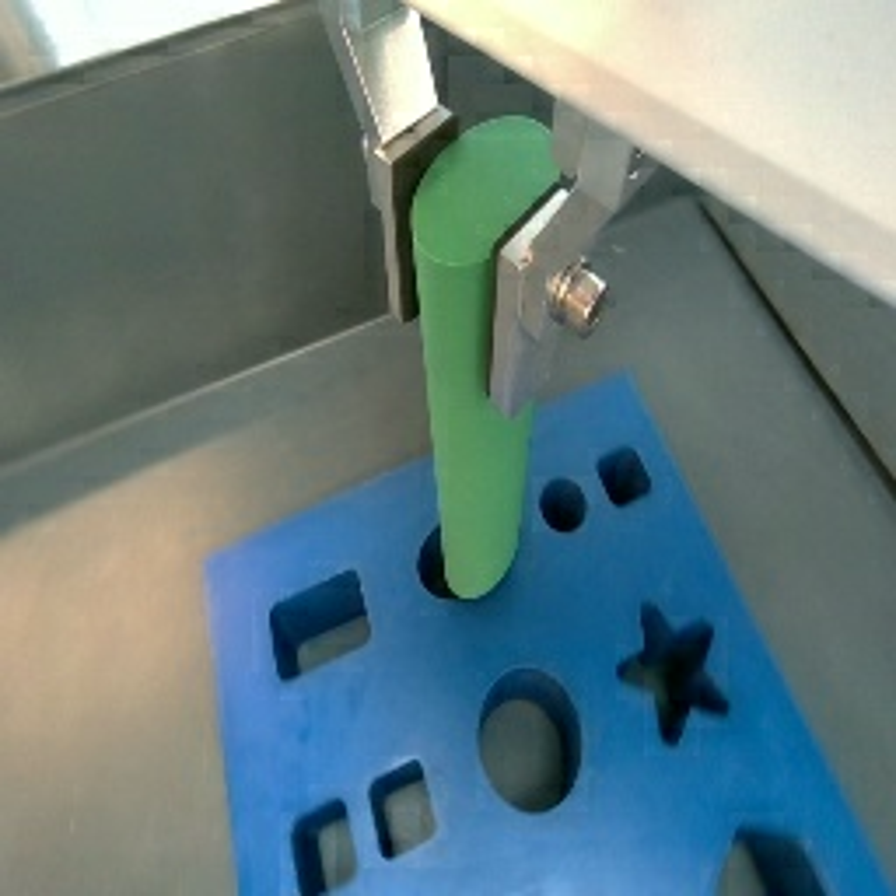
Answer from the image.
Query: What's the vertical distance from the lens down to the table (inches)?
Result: 11.4
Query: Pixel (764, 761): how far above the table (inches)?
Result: 1.9
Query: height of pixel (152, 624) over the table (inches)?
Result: 0.0
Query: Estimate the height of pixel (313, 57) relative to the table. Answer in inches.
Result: 5.1
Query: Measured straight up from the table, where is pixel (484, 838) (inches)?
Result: 1.9
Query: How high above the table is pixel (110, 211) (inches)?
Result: 3.9
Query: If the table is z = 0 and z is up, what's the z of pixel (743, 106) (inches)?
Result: 9.8
